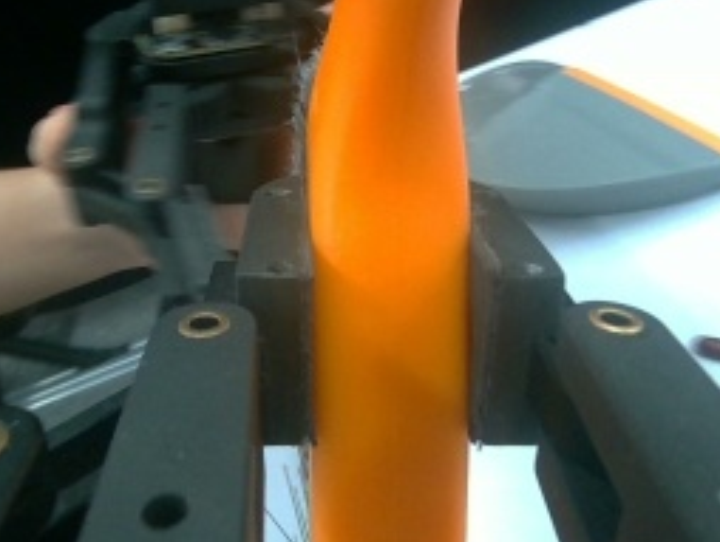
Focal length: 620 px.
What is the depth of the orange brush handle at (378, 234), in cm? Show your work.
Actual size: about 2.0 cm
Opposite edges: (312, 233), (465, 237)
Apparent size = sqrt((465 - 312)^2 + (237 - 233)^2) = 153 px
Distance = focal length * actual size / apparent size = 620 * 2.0 / 153 = 8.1 cm
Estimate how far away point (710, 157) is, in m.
0.329
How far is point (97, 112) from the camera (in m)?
0.168
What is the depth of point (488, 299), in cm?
7.7
